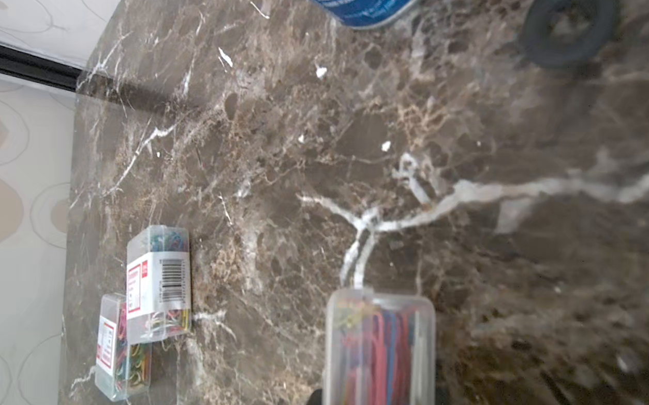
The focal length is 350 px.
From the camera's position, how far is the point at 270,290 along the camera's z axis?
0.607 ft

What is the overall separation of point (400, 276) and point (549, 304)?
0.166ft

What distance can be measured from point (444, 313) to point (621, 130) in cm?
7.0

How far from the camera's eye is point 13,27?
0.577 metres

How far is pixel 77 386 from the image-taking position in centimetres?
46.5

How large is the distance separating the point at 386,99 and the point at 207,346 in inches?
7.17

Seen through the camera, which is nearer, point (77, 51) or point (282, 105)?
point (282, 105)

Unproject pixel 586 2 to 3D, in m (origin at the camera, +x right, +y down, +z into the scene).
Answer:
(0.068, -0.049, 0.082)

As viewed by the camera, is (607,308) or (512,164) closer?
(607,308)

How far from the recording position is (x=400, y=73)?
134mm

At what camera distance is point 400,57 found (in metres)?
0.134

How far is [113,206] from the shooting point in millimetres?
413

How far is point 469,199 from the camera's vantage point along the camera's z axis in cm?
10.7

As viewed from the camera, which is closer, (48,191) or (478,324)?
(478,324)

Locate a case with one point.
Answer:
[379,374]

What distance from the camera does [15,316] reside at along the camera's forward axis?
0.581m

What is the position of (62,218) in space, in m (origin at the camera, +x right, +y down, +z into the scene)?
(-0.418, 0.024, 0.640)

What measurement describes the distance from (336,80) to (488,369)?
0.126 m
